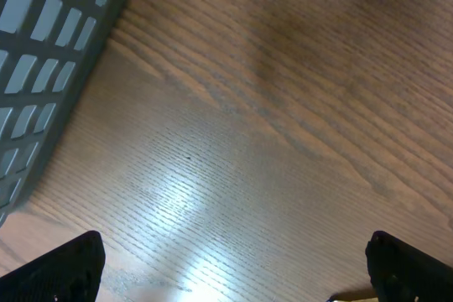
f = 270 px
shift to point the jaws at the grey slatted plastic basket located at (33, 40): 4.4 in to the left, then 2.4 in up
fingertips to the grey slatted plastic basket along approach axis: 3.7 in
